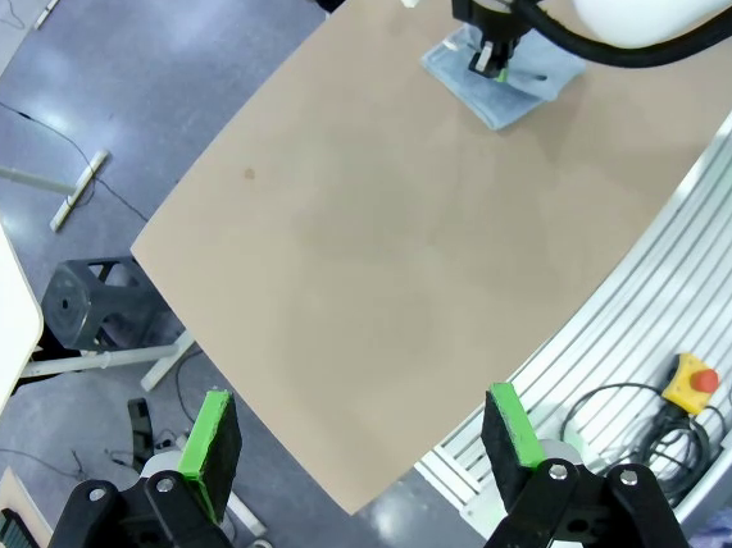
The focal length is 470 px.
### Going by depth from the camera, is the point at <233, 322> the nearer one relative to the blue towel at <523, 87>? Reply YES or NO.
NO

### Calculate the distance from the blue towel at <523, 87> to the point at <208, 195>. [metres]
0.528 m

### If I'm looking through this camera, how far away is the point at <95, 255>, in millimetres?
1900 mm

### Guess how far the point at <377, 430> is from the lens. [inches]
25.2 in

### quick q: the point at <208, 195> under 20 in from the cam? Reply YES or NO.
NO

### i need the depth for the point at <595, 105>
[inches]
23.3 in

